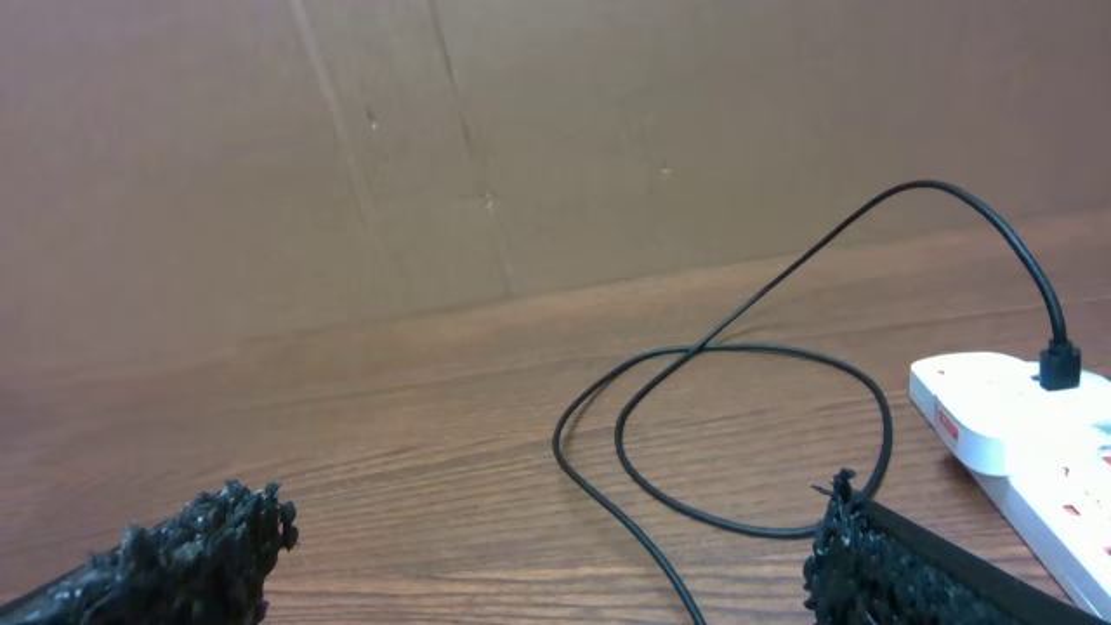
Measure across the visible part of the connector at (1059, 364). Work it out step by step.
True size: about 2.2 cm
Endpoints: (1059, 342), (1059, 389)
Size in the image = 389 - 342 = 47 px
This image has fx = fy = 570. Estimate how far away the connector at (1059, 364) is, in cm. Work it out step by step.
Distance from the camera = focal length * true size / size in the image = 570 * 2.2 / 47 = 26.7 cm
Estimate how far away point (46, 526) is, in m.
0.47
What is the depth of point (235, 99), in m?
0.61
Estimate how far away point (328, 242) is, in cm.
66.7
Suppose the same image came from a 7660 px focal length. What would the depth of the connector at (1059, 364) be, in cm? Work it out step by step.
Distance from the camera = focal length * true size / size in the image = 7660 * 2.2 / 47 = 358.6 cm
